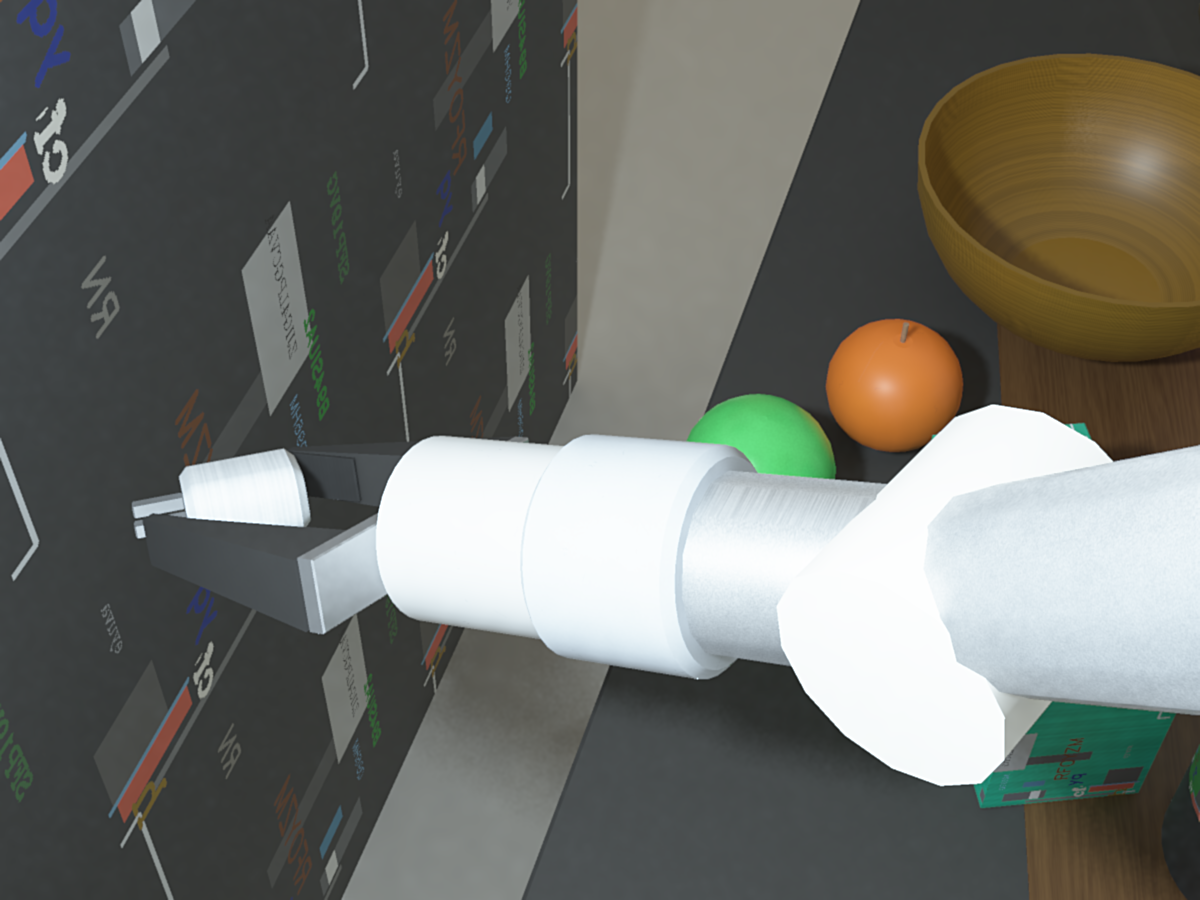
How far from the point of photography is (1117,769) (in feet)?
2.103

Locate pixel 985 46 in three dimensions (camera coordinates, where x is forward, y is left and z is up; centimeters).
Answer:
(99.4, -22.7, 23.8)

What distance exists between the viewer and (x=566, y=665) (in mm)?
1450

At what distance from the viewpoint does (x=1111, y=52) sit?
3.252 ft

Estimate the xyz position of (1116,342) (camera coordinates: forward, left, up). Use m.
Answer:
(0.755, -0.231, 0.048)

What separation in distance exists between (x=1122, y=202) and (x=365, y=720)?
67.1 centimetres

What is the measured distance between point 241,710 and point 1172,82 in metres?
0.626

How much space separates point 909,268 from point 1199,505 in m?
0.586

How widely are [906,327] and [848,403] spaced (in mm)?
42

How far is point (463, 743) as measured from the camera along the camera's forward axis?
55.00 inches

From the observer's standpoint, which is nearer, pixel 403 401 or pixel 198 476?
pixel 198 476

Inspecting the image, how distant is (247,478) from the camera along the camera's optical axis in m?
0.560

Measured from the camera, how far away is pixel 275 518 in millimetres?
560

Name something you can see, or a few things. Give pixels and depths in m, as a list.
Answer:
- plug (237,492): 0.556 m

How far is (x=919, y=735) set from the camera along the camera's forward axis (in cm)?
42.2

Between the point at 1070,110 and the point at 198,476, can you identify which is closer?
the point at 198,476

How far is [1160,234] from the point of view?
2.836 feet

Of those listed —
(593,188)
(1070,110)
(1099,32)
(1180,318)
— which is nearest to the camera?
(1180,318)
